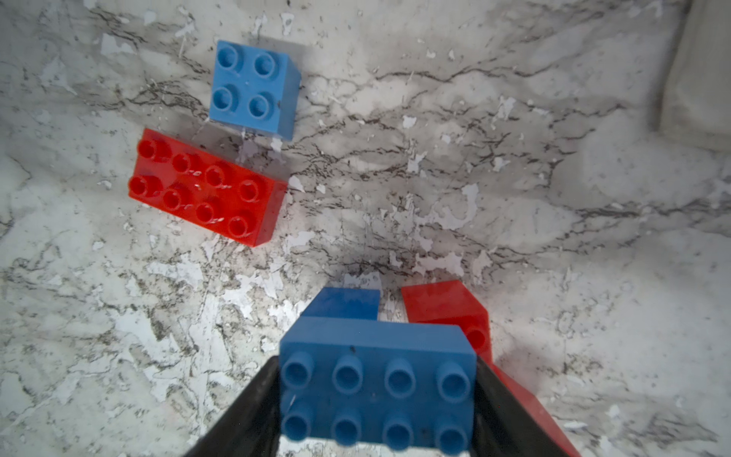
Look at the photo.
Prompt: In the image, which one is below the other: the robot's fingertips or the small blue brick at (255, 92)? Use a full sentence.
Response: The robot's fingertips appear below the small blue brick at (255, 92) in the image.

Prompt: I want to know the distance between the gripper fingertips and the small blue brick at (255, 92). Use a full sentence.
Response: Distance from the claw tips to the small blue brick at (255, 92) is estimated at 4.7 inches.

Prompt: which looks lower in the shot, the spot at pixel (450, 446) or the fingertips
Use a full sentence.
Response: In the shot, the spot at pixel (450, 446) appears lower than the fingertips.

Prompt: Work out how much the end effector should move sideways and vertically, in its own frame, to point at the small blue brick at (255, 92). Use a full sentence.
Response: To center the small blue brick at (255, 92) on the tool axis, the gripper moves 2.0 inches to the left and 3.4 inches up.

